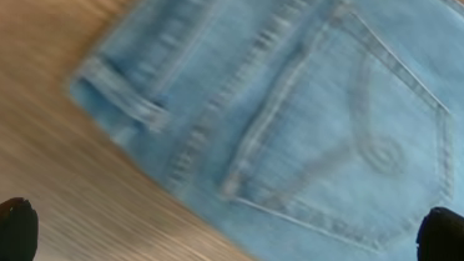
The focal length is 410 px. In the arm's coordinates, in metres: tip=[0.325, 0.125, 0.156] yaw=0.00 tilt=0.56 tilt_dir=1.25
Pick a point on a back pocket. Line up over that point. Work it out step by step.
Back pocket: at (348, 135)
Spot straight below the gripper: (178, 150)
Offset right in the image ≈ 0.117 m
Offset up in the image ≈ 0.009 m
Image right, in the arm's axes = (cos(yaw), sin(yaw)) = (cos(0.00), sin(0.00)) = (1.000, 0.000)
Image up, in the arm's axes = (-sin(yaw), cos(yaw)) = (0.000, 1.000)
Move = offset right × image right + offset up × image up = 0.117 × (1.000, 0.000) + 0.009 × (0.000, 1.000) = (0.117, 0.009) m
Goal = tip + move = (0.325, 0.125) + (0.117, 0.009) = (0.442, 0.134) m
Length of the move = √(0.117² + 0.009²) = 0.117 m
Lined up before the move (within 0.02 m)? 0.117 ≥ 0.02, so no
